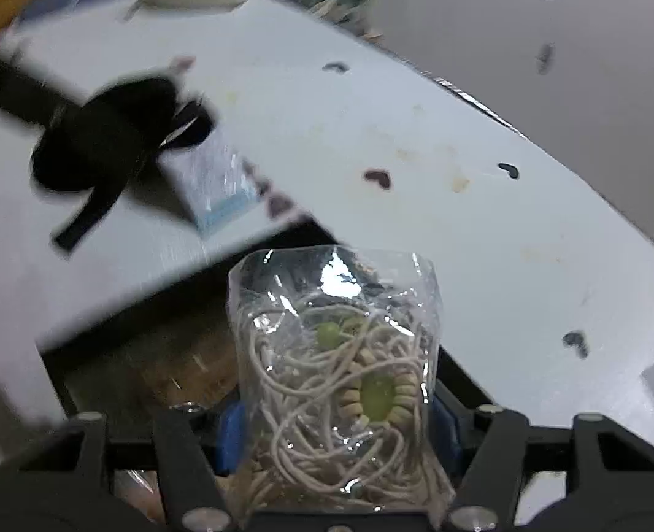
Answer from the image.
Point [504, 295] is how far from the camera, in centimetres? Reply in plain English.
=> The estimated depth of point [504, 295] from the camera is 35.9 cm.
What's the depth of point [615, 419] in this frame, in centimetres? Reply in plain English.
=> The range from the camera to point [615, 419] is 29.7 cm.
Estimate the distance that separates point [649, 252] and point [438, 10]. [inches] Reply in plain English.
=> Measured in 3D, the distance from point [649, 252] to point [438, 10] is 37.1 in.
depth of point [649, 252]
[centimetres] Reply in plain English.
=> From the lens, point [649, 252] is about 44.9 cm away.
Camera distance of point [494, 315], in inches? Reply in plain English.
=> Point [494, 315] is at a depth of 13.5 in.
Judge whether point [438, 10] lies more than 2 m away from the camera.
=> no
